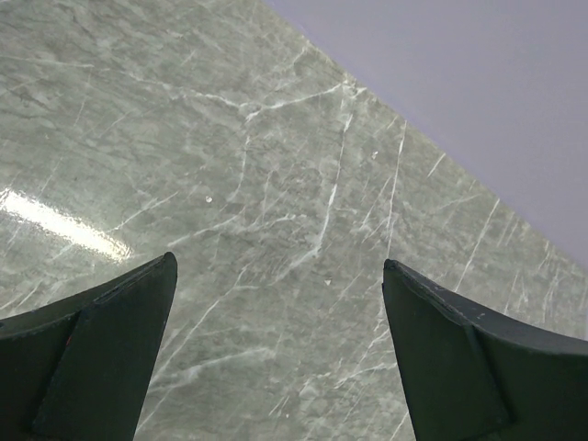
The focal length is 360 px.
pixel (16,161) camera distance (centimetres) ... 31.9
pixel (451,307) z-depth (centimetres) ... 9.3
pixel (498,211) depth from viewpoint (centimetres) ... 63.7
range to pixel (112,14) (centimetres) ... 37.6
